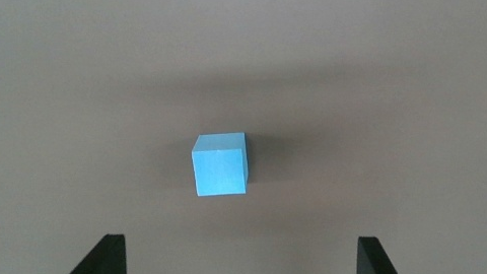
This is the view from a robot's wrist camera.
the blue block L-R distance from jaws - left by 49 millimeters
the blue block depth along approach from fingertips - 314 millimeters
